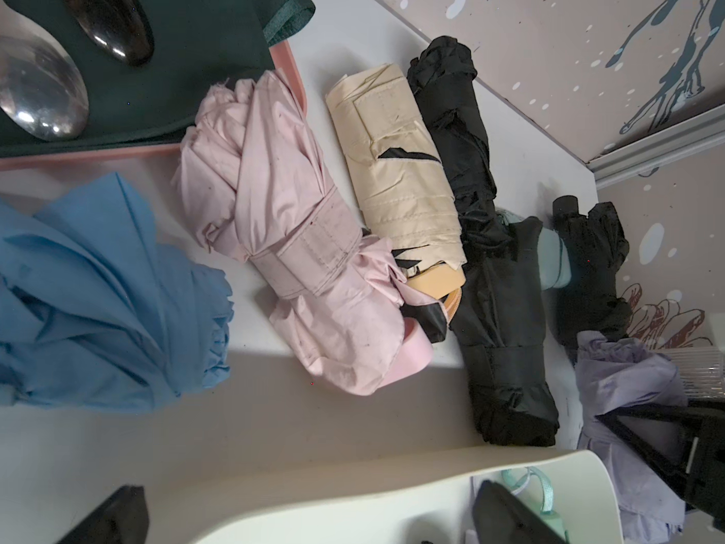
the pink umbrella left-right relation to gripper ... Left.
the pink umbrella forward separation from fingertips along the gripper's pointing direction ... 4.2 inches.
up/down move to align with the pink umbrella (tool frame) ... Up 1.9 inches.
